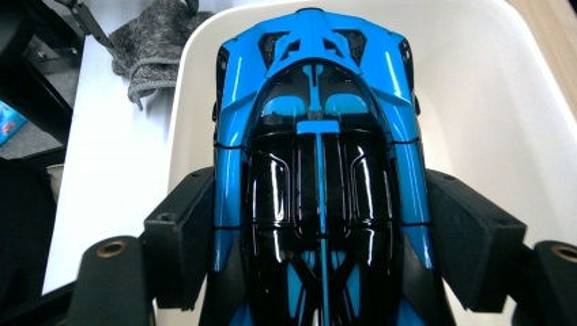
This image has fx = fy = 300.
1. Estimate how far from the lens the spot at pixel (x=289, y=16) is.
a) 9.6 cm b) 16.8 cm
a)
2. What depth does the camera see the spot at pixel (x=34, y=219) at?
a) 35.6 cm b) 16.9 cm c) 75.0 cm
a)
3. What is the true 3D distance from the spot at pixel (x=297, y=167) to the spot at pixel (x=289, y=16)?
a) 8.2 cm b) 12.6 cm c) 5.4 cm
c)
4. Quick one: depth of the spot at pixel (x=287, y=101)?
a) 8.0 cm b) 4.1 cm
a)
